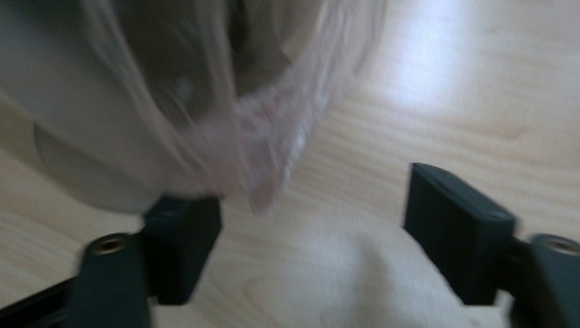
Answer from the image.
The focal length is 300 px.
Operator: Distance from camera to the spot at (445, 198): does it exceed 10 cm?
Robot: no
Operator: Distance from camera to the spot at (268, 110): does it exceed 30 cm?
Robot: no
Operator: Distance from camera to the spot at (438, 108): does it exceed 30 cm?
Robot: no
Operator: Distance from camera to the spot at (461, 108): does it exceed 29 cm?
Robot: no
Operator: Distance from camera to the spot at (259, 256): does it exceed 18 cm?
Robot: no
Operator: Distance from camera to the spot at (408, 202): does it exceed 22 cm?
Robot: no
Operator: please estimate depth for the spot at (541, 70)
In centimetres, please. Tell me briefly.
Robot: The spot at (541, 70) sits 19.0 cm from the camera.
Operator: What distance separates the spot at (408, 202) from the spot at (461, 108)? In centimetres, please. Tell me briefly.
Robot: The distance of the spot at (408, 202) from the spot at (461, 108) is about 10.7 cm.
